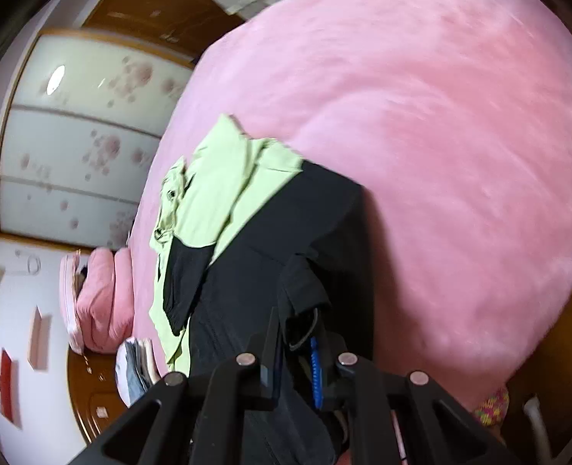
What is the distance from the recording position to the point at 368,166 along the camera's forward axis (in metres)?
0.186

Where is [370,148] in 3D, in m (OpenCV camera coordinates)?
(0.072, -0.075, 0.188)

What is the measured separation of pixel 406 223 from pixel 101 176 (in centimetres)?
246.3

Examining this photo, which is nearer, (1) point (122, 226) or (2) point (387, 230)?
(2) point (387, 230)

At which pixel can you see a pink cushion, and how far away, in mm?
[101,299], 1045 mm

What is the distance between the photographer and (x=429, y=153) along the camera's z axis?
0.148 metres

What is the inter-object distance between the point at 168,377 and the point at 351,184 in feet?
0.595

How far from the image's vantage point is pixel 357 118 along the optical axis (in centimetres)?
20.2

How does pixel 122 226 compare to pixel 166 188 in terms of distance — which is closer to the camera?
pixel 166 188

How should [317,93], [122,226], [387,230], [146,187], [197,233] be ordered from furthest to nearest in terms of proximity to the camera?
[122,226], [146,187], [197,233], [317,93], [387,230]

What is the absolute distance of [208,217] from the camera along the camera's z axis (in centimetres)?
36.6

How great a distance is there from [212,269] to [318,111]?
10.25 inches

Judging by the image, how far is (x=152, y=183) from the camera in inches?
42.99

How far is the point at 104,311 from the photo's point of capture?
1.037 metres

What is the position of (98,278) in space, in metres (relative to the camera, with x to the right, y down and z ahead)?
(-1.181, 0.259, 1.119)

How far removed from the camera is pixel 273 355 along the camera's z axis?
0.258ft

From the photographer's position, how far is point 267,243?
248 mm

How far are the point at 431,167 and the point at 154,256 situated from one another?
785 millimetres
